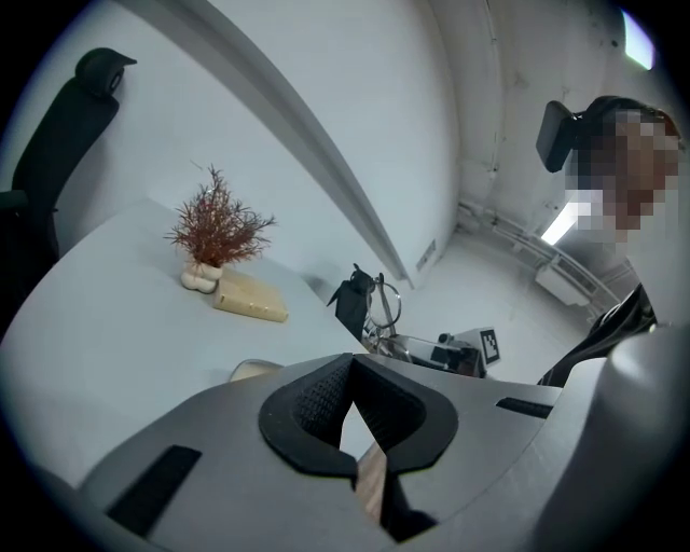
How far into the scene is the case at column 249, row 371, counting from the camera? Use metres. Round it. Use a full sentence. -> In this image, the depth of the case at column 249, row 371 is roughly 0.22m.
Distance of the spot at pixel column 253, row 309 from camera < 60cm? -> yes
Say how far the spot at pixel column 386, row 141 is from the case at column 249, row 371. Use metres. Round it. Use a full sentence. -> The spot at pixel column 386, row 141 and the case at column 249, row 371 are 1.29m apart.
